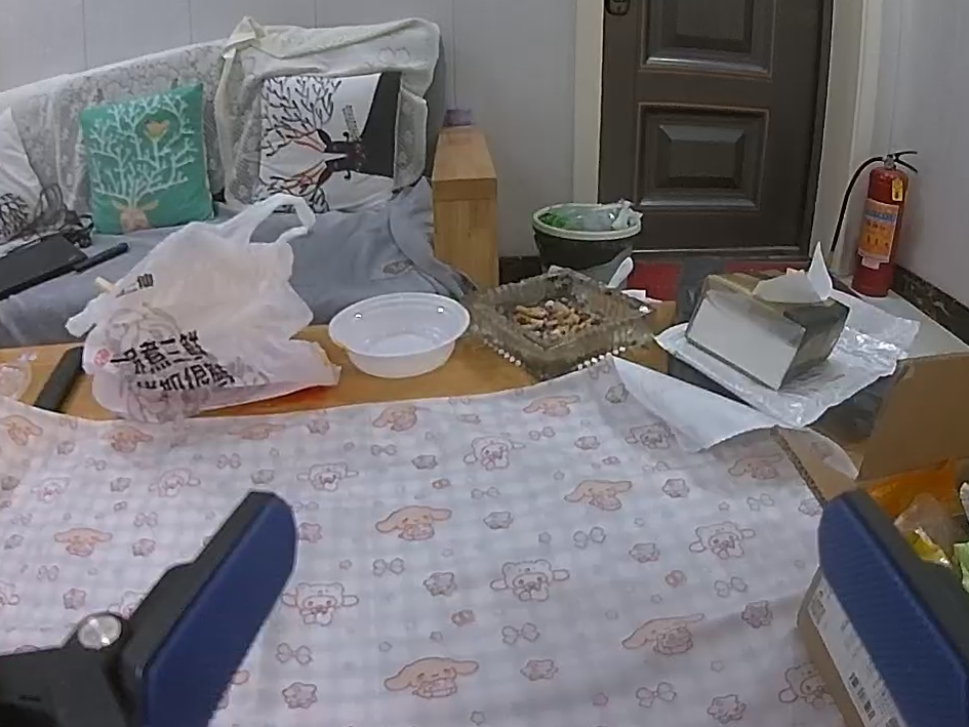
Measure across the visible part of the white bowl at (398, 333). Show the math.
Actual size ≈ 13.7 cm
Opposite edges: (330, 340), (466, 332)
Size in pixels = √((466 - 330)² + (340 - 332)²) = 136 px
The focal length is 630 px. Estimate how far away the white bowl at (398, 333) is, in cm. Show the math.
Distance from the camera = focal length · actual size / size in pixels = 630 · 13.7 / 136 = 63.5 cm
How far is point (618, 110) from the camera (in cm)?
206.7
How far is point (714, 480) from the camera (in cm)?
46.8
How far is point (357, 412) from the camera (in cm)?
53.5
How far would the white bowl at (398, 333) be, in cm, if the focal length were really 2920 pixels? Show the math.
Distance from the camera = focal length · actual size / size in pixels = 2920 · 13.7 / 136 = 294.1 cm
